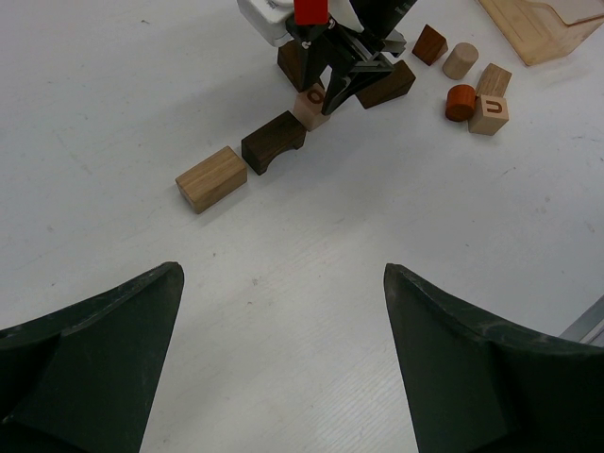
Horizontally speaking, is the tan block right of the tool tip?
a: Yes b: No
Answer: b
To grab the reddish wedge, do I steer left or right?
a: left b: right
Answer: b
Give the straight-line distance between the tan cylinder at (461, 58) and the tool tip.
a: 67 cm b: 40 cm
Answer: b
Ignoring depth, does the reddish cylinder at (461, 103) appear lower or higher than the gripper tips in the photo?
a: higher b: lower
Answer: a
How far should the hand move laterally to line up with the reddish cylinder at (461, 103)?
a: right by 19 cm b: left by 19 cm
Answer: a
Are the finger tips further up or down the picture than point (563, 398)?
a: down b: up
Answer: b
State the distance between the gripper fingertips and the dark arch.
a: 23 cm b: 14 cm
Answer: a
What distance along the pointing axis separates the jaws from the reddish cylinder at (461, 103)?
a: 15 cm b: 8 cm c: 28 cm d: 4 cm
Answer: c
